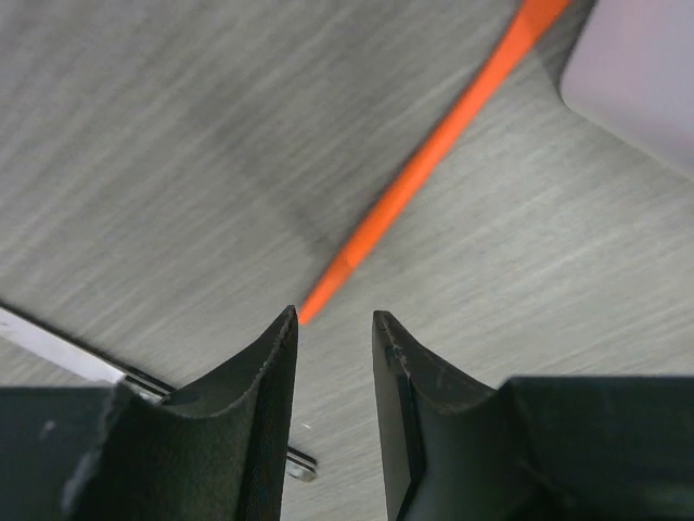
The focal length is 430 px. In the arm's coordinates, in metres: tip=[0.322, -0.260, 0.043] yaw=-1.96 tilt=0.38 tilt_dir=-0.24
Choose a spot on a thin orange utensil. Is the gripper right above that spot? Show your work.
Thin orange utensil: pixel (536, 15)
Where the gripper would land: (342, 278)
Error right in the picture ~ 0.056 m
Error up in the picture ~ 0.092 m
Picture right, in the arm's axes = (cos(yaw), sin(yaw)) = (cos(-1.96), sin(-1.96)) = (-0.379, -0.925)
Picture up, in the arm's axes = (-sin(yaw), cos(yaw)) = (0.925, -0.379)
Move = error right * picture right + error up * picture up = 0.056 * (-0.379, -0.925) + 0.092 * (0.925, -0.379) = (0.064, -0.087) m
New position = tip + move = (0.322, -0.260) + (0.064, -0.087) = (0.386, -0.347) m
Length of the move = sqrt(0.064**2 + (-0.087)**2) = 0.108 m
Lined up (within 0.02 m)? 0.108 >= 0.02, so no
